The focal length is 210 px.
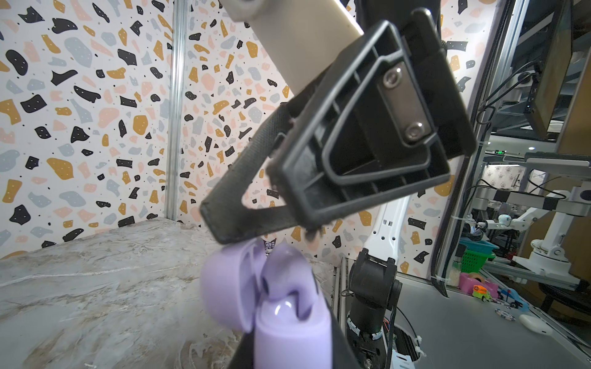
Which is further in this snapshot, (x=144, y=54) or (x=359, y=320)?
(x=144, y=54)

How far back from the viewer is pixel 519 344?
0.461 meters

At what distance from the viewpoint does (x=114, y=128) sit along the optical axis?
64.3 cm

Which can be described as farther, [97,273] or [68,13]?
[68,13]

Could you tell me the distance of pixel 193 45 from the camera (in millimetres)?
801

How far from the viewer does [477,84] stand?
0.574 meters

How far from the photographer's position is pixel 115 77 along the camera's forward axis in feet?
2.036

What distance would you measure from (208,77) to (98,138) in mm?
415

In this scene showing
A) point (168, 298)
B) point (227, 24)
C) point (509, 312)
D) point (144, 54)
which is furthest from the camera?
point (227, 24)

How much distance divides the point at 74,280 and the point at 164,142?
1.750 feet

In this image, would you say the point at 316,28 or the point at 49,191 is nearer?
the point at 316,28

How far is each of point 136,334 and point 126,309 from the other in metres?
0.067

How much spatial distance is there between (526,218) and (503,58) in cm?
71.4

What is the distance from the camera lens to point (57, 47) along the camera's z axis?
49.5 cm

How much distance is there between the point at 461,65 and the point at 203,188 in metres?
0.940

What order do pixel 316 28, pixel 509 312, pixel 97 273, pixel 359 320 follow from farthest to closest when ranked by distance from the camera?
pixel 509 312
pixel 97 273
pixel 359 320
pixel 316 28

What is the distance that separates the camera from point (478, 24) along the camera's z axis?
0.558 metres

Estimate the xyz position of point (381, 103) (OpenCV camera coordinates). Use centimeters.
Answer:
(3.6, -3.4, 8.3)

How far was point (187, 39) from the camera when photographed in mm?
801

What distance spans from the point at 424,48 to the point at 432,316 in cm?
61.2

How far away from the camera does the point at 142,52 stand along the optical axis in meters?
0.679

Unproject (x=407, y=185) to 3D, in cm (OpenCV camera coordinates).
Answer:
(4.0, -0.3, 7.2)

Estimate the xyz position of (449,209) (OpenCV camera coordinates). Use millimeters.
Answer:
(483, 41, 635)
